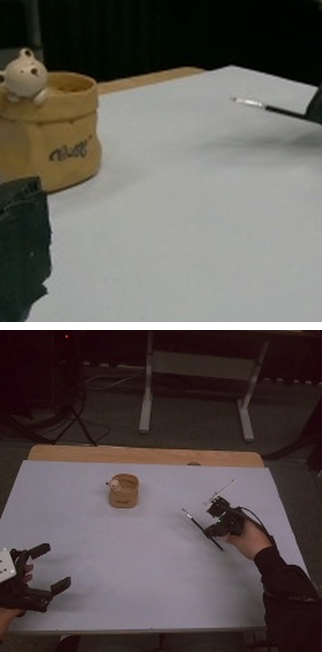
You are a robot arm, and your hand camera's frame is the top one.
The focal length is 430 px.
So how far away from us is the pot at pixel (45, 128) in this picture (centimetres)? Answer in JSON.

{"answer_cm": 32.1}

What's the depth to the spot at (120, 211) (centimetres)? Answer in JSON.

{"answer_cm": 32.5}

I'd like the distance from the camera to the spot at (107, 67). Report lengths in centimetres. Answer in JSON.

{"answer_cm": 265.9}

